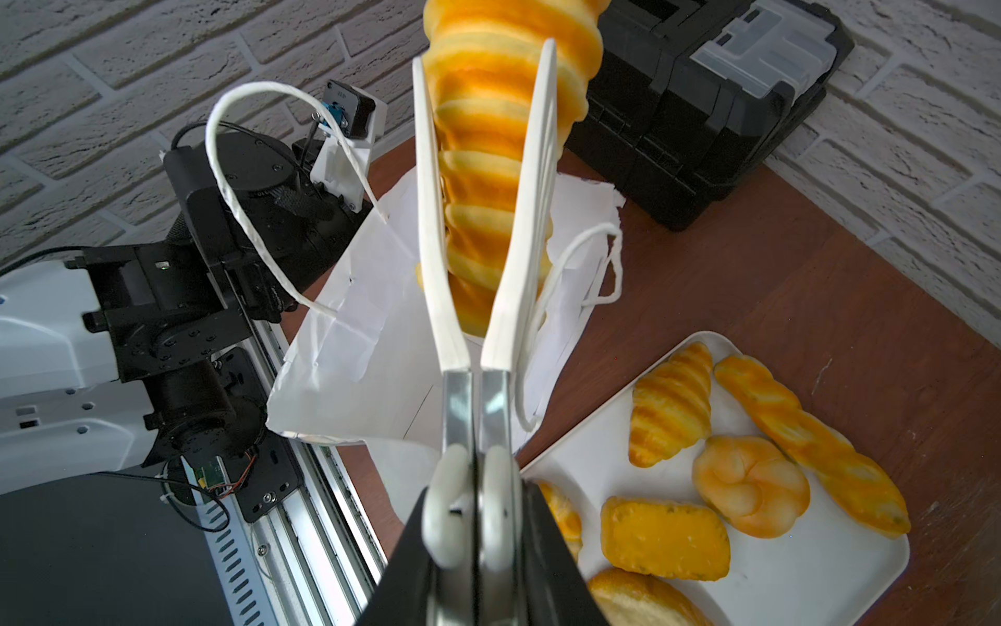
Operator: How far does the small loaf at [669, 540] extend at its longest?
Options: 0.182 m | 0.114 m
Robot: 0.114 m
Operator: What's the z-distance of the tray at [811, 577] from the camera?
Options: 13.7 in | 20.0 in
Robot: 13.7 in
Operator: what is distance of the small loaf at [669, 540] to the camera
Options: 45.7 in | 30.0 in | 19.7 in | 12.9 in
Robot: 12.9 in
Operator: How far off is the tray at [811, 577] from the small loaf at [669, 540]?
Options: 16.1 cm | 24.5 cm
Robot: 16.1 cm
